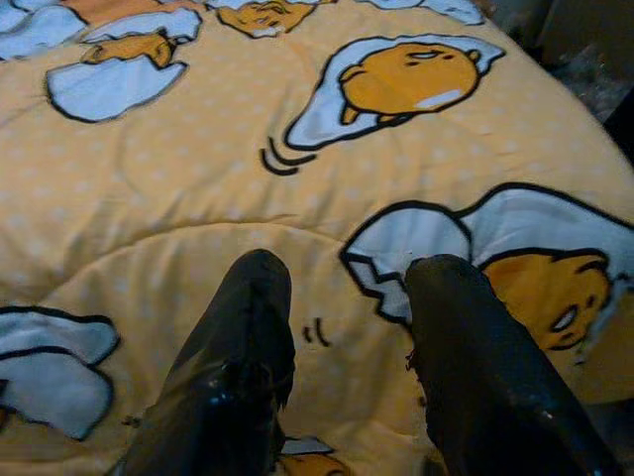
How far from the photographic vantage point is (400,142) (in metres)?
0.32

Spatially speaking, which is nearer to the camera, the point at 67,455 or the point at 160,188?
the point at 160,188

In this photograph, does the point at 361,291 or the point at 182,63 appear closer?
the point at 361,291

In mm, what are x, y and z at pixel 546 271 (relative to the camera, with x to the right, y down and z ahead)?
(174, 27, 305)

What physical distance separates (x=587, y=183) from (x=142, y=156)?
1.134 feet

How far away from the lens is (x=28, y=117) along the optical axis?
35.5 centimetres

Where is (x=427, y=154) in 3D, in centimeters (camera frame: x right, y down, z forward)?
(8.6, -6.3, 31.3)

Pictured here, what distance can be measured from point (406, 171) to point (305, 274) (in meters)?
0.11

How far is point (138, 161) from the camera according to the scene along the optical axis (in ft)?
1.01

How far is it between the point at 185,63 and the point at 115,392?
0.32m

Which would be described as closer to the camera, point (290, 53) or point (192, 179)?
point (192, 179)

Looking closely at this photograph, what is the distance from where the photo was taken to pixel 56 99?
0.38 m

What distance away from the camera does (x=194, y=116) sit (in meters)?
0.35

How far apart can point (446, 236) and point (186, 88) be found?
27.2 centimetres

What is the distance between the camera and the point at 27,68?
1.379ft

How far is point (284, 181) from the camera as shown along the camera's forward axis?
303 millimetres

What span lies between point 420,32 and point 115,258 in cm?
38.5

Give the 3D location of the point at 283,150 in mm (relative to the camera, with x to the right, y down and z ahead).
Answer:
(-25, -67, 319)

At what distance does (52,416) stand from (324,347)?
23.1cm

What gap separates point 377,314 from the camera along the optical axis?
29.4cm

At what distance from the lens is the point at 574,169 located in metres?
0.32
